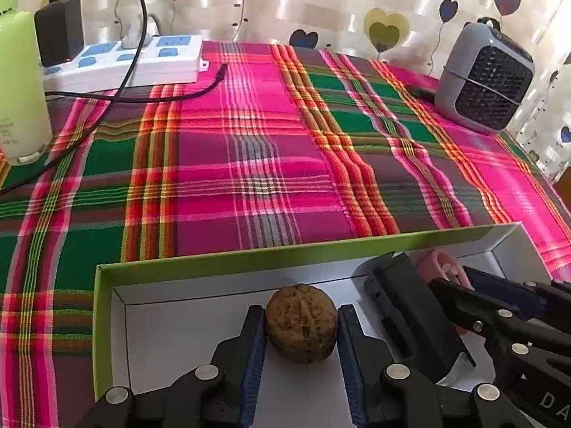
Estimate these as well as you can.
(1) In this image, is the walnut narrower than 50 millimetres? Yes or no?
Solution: Yes
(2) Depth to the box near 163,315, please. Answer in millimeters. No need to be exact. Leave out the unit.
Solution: 120
